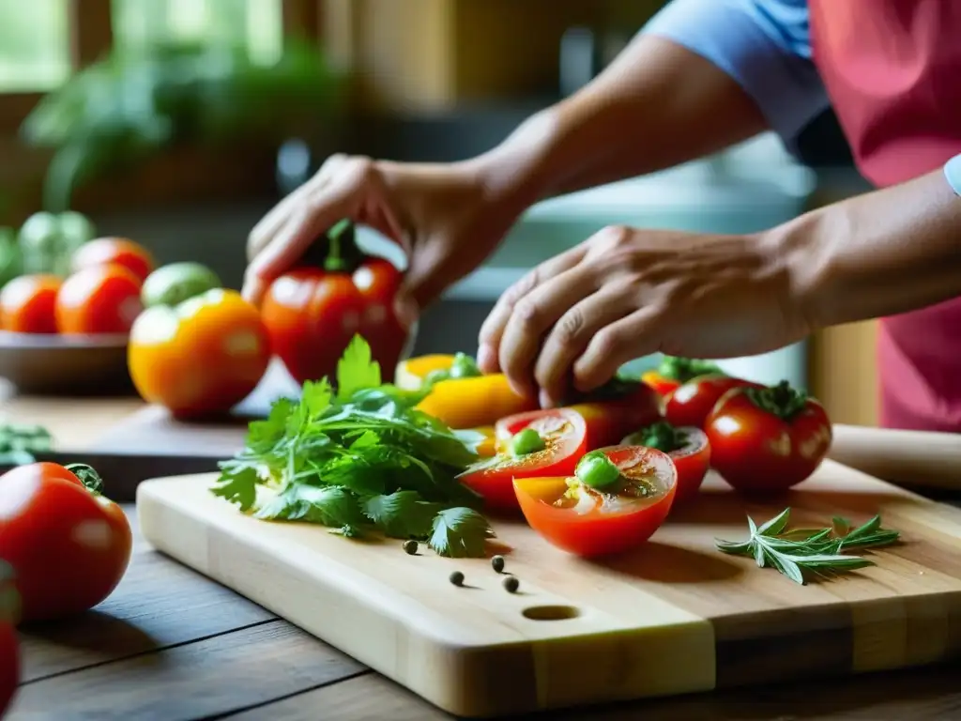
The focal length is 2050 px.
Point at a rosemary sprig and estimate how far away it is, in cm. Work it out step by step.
Location: (809, 546)
Endpoints: (717, 548), (897, 538)
Size in the image = √((897 − 717)² + (548 − 538)²) = 180 px
True size ≈ 7.8 cm
Depth = focal length × true size / size in the image = 2050 × 7.8 / 180 = 88.8 cm
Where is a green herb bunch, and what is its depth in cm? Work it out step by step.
Location: (360, 463)
Endpoints: (247, 436), (480, 498)
Size in the image = √((480 − 247)² + (498 − 436)²) = 241 px
True size ≈ 11.2 cm
Depth = focal length × true size / size in the image = 2050 × 11.2 / 241 = 95.3 cm
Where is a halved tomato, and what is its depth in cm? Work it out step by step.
Location: (603, 504)
Endpoints: (526, 519), (677, 481)
Size in the image = √((677 − 526)² + (519 − 481)²) = 156 px
True size ≈ 6.7 cm
Depth = focal length × true size / size in the image = 2050 × 6.7 / 156 = 88.0 cm
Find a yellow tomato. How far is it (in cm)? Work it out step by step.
Location: (198, 354)
Endpoints: (130, 371), (266, 334)
Size in the image = √((266 − 130)² + (371 − 334)²) = 141 px
True size ≈ 8.2 cm
Depth = focal length × true size / size in the image = 2050 × 8.2 / 141 = 119.2 cm
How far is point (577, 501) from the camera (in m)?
0.90
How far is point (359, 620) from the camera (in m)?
0.83
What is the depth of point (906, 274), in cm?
98.0
